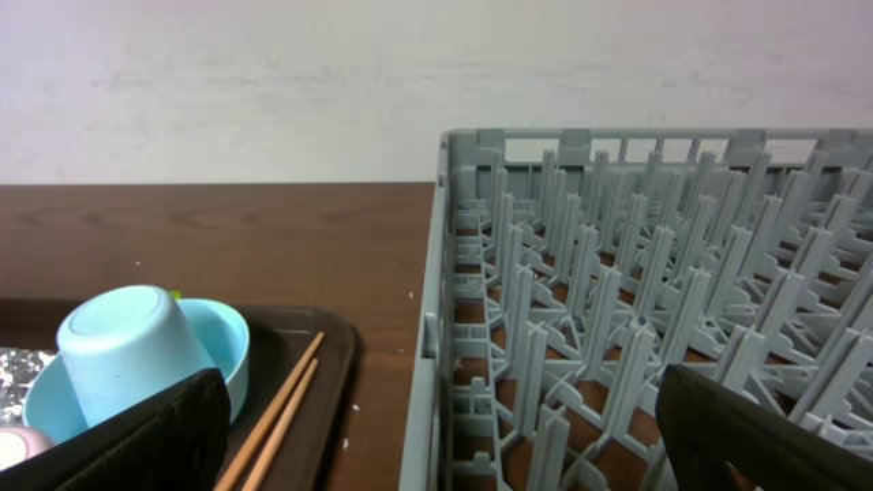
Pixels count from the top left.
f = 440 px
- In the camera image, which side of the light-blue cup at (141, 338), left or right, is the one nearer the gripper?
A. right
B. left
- A
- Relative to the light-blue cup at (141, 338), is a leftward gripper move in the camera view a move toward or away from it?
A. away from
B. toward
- B
